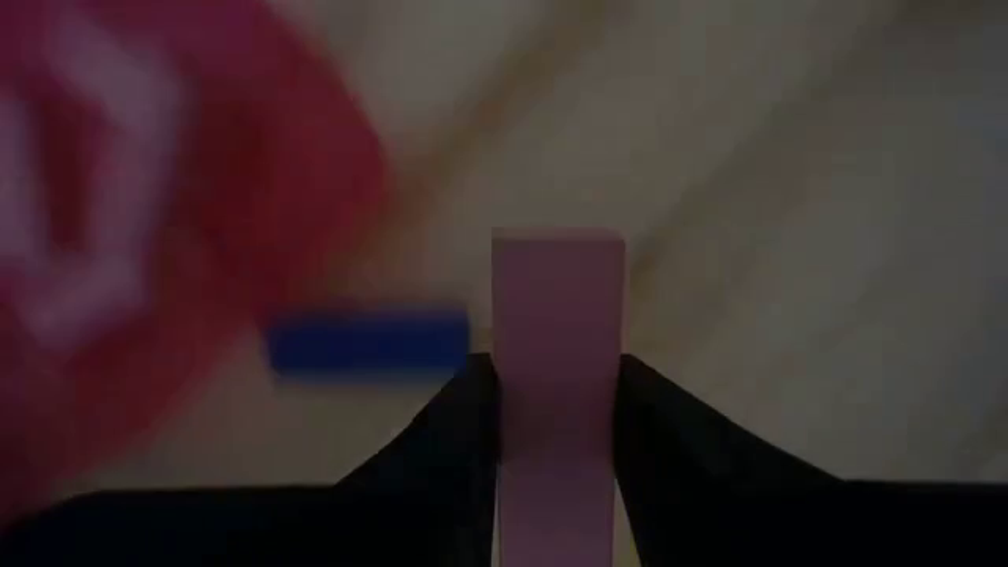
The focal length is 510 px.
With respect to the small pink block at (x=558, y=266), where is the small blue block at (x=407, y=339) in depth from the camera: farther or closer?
Farther
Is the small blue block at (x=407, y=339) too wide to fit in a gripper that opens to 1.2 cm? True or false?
True
